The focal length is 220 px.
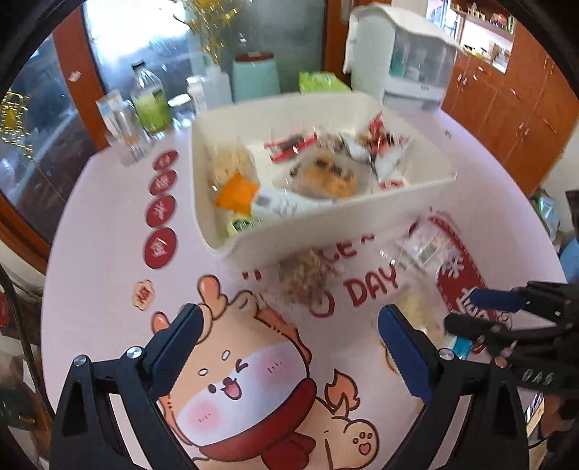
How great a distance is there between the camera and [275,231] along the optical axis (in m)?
0.187

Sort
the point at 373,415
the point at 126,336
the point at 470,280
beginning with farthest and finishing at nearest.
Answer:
the point at 470,280
the point at 126,336
the point at 373,415

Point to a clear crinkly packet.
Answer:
(427, 242)

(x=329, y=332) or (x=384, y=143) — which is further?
(x=384, y=143)

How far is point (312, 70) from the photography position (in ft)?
1.627

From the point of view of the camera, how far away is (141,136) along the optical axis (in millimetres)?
380

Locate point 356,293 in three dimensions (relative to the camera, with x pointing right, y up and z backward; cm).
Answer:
(7.5, -5.4, -23.5)

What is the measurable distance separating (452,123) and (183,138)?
2.566 feet

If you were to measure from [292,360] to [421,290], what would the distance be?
17.2 cm

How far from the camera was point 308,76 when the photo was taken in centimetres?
43.1

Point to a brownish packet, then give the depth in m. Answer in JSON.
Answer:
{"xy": [308, 275], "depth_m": 0.211}

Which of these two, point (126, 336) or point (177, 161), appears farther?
point (177, 161)

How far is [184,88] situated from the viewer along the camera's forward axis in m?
0.419

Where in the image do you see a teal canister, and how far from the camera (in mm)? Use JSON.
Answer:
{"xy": [253, 78], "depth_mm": 375}

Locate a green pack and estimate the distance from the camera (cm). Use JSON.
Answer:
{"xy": [320, 82], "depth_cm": 39.6}

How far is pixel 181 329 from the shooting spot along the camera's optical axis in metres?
0.084

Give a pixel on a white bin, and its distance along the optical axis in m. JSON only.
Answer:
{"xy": [416, 190], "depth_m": 0.206}

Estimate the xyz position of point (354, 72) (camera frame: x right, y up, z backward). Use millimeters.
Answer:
(177, 458, -438)

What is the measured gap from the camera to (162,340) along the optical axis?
0.243 ft

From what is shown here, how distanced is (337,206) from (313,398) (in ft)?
0.605

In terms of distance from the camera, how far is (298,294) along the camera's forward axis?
210 millimetres

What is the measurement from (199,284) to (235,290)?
45 millimetres

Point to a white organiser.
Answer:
(405, 58)
